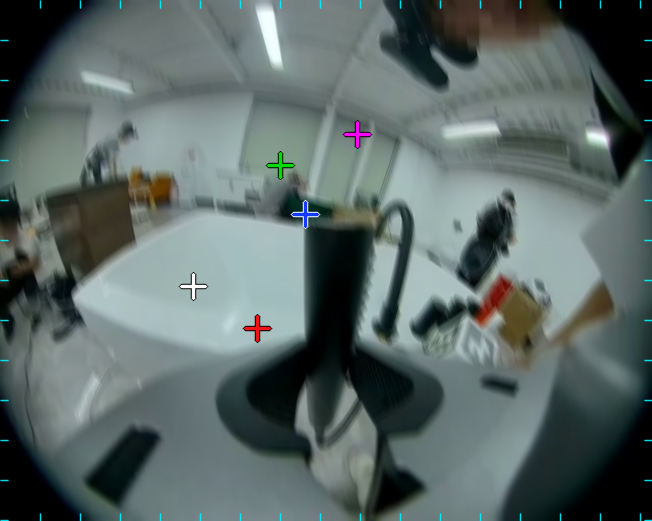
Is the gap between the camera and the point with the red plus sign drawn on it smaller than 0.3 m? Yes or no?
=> no
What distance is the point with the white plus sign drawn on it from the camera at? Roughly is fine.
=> roughly 0.5 m
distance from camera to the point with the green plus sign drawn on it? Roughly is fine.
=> roughly 3.0 m
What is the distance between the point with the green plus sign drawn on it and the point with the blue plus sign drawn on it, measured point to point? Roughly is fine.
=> roughly 1.3 m
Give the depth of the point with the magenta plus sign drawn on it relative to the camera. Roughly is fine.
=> roughly 2.9 m
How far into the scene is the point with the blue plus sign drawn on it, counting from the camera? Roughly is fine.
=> roughly 2.9 m
